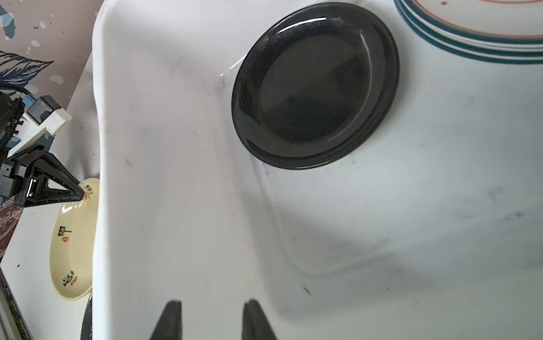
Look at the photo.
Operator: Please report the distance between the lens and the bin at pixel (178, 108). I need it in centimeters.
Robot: 28.8 cm
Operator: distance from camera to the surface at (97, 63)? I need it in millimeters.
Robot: 225 mm
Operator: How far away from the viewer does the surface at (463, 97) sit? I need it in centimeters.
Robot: 24.1 cm
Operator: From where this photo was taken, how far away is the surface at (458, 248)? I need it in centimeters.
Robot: 22.3 cm
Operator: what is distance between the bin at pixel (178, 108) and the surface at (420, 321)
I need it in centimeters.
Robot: 24.1 cm
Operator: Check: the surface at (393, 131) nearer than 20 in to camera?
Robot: Yes
